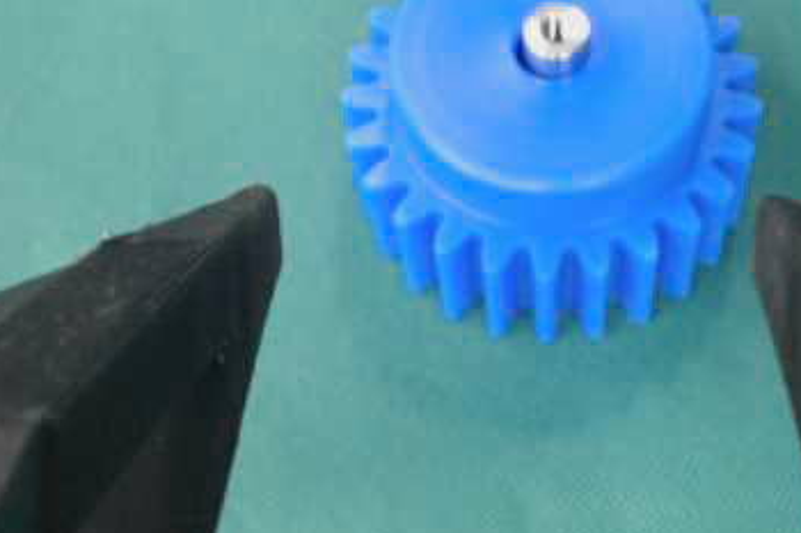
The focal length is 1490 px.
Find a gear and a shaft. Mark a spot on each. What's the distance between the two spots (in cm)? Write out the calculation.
Gear: pixel (550, 124), depth ≈ 25.9 cm
Shaft: pixel (554, 35), depth ≈ 26.7 cm
Difference in the image plane ≈ 1.6 cm
Depth difference = 26.7 - 25.9 = 0.8 cm
Straight-line distance = √(difference in the image plane² + depth difference²) = √(1.6² + 0.8²) = 1.8 cm
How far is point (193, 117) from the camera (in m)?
0.312
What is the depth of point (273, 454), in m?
0.276
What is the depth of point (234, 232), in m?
0.139
